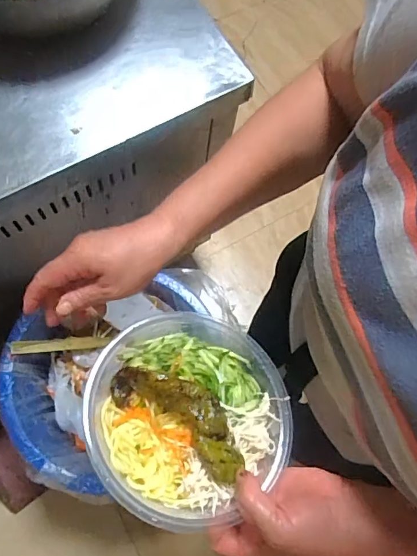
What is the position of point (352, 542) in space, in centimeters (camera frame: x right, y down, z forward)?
(10.0, 18.4, 31.9)

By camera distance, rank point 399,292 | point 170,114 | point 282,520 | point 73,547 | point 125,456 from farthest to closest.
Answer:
point 73,547 → point 170,114 → point 125,456 → point 282,520 → point 399,292

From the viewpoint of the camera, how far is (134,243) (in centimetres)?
36.8

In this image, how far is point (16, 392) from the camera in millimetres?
861

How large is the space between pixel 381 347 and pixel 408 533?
15.0 centimetres

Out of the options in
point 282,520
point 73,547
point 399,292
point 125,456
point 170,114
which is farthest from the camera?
point 73,547

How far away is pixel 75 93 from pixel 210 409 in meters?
0.488

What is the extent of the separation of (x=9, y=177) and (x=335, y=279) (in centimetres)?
47.3

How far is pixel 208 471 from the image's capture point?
0.356m

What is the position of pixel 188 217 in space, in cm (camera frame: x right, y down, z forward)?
(-1.8, -5.2, 38.4)

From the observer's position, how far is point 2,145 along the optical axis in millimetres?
609

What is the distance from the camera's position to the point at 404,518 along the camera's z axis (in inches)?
13.10

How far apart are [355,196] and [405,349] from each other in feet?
0.321

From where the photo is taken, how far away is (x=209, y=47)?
2.272 feet

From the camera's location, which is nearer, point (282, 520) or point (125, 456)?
point (282, 520)

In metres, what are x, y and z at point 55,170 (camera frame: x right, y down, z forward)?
(-0.208, -0.145, 0.605)

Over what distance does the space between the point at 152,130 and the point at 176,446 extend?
0.446 m

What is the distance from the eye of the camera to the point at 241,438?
372 millimetres

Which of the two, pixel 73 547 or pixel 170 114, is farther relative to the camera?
pixel 73 547

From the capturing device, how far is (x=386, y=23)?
0.299m

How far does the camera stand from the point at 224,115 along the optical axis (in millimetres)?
720

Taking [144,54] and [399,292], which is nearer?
[399,292]

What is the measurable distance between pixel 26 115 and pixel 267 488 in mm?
559
